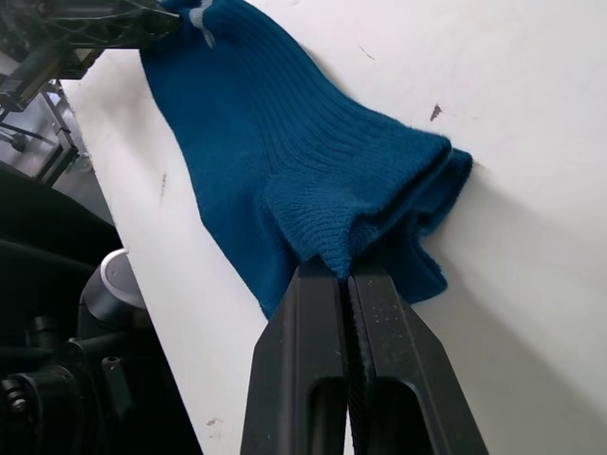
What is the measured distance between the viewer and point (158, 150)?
0.746 ft

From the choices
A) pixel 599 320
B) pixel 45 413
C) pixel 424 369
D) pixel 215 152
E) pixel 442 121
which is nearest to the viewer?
pixel 424 369

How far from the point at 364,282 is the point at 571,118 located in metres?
0.098

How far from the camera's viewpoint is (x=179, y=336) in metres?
0.180

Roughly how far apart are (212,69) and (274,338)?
0.176 metres

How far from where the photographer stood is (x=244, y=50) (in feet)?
0.611

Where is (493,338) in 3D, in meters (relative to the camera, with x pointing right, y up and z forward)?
(0.059, -0.033, 0.112)

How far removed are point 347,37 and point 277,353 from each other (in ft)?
0.519

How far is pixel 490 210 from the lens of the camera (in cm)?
12.0

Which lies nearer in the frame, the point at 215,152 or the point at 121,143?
the point at 215,152

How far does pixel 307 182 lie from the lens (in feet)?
0.435

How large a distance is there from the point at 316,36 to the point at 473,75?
0.270 feet

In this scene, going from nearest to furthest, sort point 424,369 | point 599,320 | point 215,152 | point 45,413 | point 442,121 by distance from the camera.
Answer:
point 424,369 → point 599,320 → point 442,121 → point 215,152 → point 45,413

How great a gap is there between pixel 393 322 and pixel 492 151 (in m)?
0.088

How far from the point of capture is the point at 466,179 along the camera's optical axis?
122 mm

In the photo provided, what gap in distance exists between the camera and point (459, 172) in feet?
0.400

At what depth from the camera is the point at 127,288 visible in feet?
1.187

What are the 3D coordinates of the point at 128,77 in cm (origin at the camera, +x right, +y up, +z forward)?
(-12.6, 11.2, 26.9)

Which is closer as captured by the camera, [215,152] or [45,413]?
[215,152]

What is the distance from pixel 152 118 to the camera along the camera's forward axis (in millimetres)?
239

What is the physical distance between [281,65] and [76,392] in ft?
0.846

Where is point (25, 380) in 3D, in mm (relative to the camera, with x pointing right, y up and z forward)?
(-184, -101, 247)

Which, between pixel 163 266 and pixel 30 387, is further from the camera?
pixel 30 387
